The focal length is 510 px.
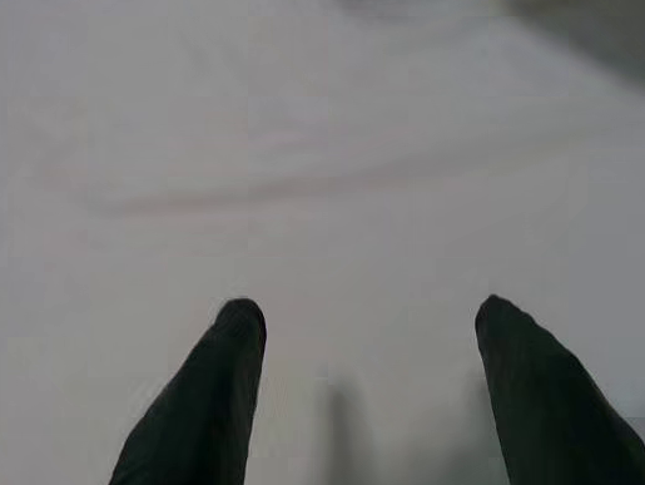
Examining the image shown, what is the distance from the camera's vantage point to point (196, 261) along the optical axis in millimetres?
253

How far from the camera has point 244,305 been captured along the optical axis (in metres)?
0.101

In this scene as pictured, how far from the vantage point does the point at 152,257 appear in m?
0.265

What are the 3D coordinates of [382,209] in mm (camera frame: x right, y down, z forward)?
(26, -15, 228)

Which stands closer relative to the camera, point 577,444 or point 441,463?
point 577,444

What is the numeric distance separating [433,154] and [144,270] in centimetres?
15.4

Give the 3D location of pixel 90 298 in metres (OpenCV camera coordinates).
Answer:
(-0.119, 0.029, 0.265)

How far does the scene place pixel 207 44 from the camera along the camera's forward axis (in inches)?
13.90

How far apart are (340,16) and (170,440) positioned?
29.6 cm

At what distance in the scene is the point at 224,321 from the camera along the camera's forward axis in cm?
9.3

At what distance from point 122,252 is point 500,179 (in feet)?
0.636

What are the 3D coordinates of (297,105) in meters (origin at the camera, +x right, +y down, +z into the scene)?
(-0.014, -0.076, 0.285)

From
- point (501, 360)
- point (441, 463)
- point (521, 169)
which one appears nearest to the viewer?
point (501, 360)

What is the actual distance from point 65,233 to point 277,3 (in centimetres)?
20.2

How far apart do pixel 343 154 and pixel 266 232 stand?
0.178 feet

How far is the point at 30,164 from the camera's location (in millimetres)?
359

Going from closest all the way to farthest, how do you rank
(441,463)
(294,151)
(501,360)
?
1. (501,360)
2. (441,463)
3. (294,151)

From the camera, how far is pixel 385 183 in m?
0.235

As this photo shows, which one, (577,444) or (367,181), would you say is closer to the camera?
(577,444)

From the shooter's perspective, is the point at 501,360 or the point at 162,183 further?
the point at 162,183

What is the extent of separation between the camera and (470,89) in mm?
245

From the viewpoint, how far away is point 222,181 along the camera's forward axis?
0.904 feet

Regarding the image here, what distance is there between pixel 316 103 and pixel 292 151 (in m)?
0.033
